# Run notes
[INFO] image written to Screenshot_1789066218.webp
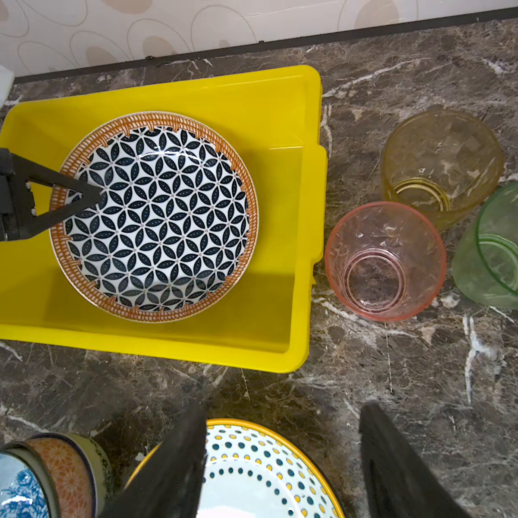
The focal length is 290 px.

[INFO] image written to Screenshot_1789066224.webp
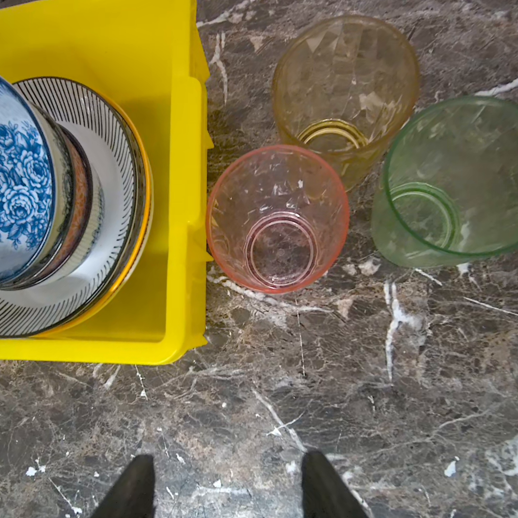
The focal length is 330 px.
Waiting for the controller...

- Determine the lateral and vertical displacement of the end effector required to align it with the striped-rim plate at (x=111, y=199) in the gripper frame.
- Left: 0.094 m and up: 0.024 m
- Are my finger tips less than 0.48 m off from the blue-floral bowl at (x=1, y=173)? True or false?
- True
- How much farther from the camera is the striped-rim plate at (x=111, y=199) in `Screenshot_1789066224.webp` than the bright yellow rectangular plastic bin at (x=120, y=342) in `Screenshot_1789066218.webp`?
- 0.041 m
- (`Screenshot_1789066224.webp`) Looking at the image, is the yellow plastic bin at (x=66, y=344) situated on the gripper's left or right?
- Left
